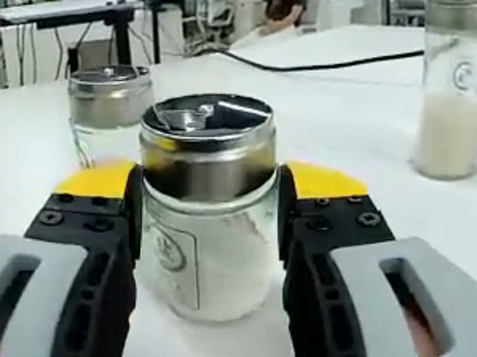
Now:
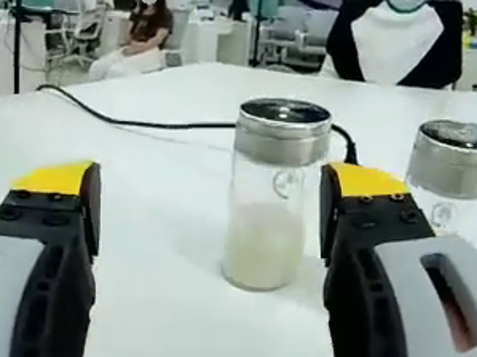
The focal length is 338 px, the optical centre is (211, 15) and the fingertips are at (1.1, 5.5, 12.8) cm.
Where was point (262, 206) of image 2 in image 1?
[447, 98]
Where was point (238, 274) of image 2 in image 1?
[431, 166]
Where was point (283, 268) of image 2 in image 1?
[471, 153]
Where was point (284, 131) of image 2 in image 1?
out of view
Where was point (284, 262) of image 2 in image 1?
[473, 145]
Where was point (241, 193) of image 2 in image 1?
[428, 87]
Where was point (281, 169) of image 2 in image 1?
[462, 54]
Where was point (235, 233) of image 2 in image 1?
[429, 118]
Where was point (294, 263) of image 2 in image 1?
out of view
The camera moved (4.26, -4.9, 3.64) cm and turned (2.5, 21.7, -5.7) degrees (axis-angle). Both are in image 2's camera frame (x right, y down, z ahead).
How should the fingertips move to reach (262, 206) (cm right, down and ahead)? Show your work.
Same point in image 1: (447, 98)
Lens distortion: too large to triangulate
Depth by eye ~ 16.1 cm
Right of the camera ~ 2.8 cm
Down from the camera ~ 10.4 cm
Offset = (right, down, depth) - fingertips = (2.8, 10.4, 16.1) - (1.1, 5.5, 12.8) = (1.7, 4.9, 3.3) cm
If I closed now, would that point be between the fingertips? no
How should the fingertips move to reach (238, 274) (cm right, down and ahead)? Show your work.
Same point in image 1: (431, 166)
Lens distortion: too large to triangulate
Depth by eye ~ 16.5 cm
Right of the camera ~ 1.7 cm
Down from the camera ~ 16.3 cm
Offset = (right, down, depth) - fingertips = (1.7, 16.3, 16.5) - (1.1, 5.5, 12.8) = (0.6, 10.8, 3.7) cm
If I closed now, would that point be between the fingertips? no
